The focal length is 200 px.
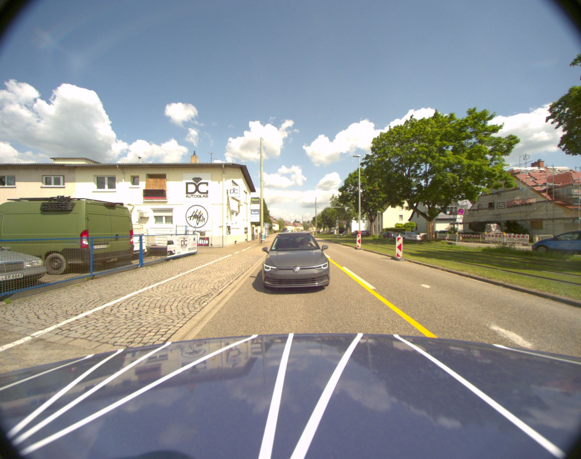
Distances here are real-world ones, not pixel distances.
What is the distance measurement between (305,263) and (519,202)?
34759 millimetres

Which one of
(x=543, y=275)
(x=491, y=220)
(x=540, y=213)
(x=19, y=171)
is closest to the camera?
(x=543, y=275)

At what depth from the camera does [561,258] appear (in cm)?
1031

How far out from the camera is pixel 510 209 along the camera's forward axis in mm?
26525

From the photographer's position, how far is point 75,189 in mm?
17906

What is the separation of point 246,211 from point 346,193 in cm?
2085

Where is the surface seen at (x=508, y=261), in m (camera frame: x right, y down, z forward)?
(11.43, 1.55, 10.73)

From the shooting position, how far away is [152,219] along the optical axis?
18041 millimetres

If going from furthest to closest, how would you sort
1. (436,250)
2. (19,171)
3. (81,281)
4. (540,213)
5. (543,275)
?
(540,213), (19,171), (436,250), (543,275), (81,281)

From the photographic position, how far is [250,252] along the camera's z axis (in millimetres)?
15730

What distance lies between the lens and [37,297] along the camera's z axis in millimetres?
4979

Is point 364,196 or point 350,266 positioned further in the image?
point 364,196

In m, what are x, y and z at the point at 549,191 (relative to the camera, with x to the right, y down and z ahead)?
(30.41, -4.77, 24.07)

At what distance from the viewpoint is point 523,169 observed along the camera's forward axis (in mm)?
27891

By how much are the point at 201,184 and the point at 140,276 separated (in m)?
12.3

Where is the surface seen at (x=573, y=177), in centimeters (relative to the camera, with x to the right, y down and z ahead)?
(3245, -628, 2348)

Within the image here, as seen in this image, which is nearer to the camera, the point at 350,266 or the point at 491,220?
the point at 350,266

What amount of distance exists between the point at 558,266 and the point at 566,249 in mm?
3923

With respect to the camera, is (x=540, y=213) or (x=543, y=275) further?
(x=540, y=213)

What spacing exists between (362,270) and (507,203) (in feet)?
105

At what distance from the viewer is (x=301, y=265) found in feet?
16.4

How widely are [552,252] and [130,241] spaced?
21622mm

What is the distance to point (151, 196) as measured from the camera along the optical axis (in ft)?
58.1
